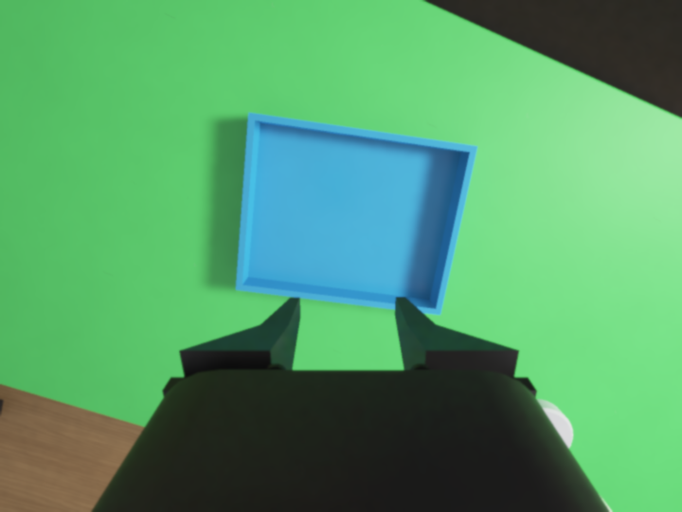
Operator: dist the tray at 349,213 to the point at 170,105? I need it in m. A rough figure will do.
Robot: The distance is about 0.21 m.
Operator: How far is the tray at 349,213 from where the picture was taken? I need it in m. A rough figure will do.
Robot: I'd estimate 0.40 m.
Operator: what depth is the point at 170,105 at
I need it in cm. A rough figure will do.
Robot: Close to 38 cm.
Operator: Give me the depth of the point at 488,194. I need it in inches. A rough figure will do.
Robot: I'd say 16 in.
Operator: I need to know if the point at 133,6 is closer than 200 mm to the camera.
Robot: no
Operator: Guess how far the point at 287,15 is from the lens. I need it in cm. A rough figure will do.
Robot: About 36 cm.
